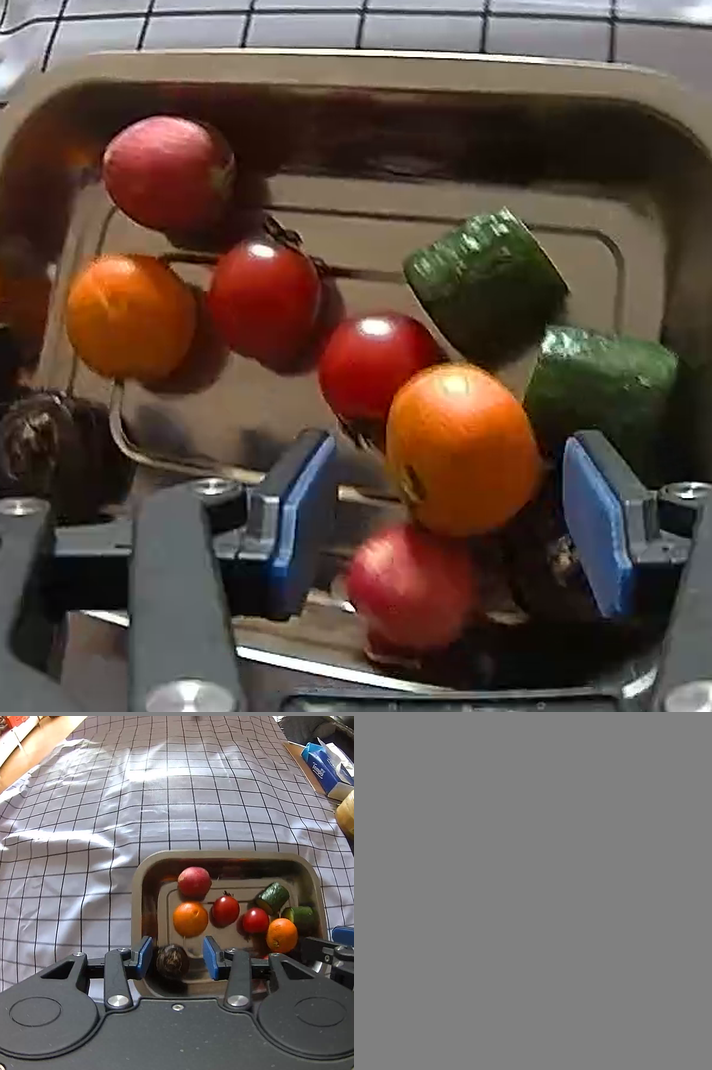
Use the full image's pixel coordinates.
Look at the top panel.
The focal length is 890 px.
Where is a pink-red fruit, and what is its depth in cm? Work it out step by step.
Location: (167, 171)
Edge pixels: (154, 230), (180, 117)
Span in pixels = sqrt((180 - 154)^2 + (230 - 117)^2) = 116 px
True span ≈ 3.6 cm
Depth = focal length * true span / span in pixels = 890 * 3.6 / 116 = 27.6 cm
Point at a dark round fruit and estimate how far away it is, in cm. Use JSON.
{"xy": [40, 442], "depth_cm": 25.2}
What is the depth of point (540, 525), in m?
0.22
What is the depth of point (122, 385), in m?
0.28
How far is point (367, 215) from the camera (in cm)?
28.3
